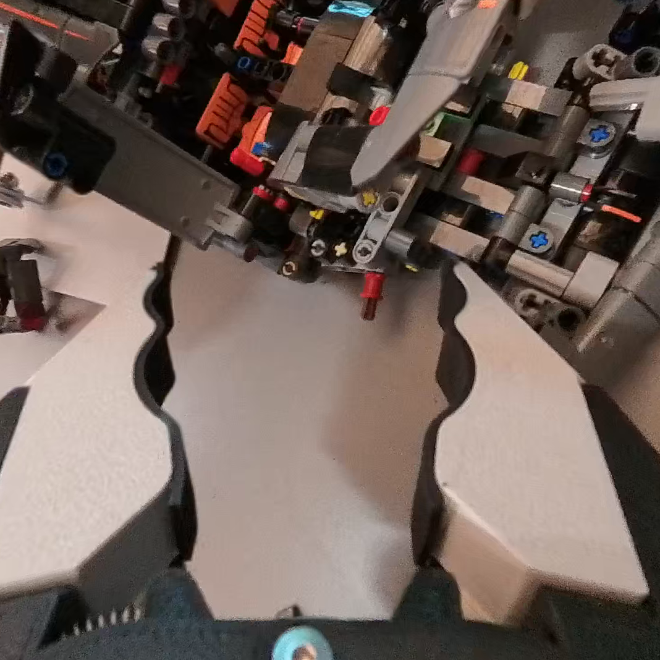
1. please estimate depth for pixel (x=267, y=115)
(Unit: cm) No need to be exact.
approx. 16 cm
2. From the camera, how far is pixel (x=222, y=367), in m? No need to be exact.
approx. 0.21 m
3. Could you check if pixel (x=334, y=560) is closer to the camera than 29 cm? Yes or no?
yes
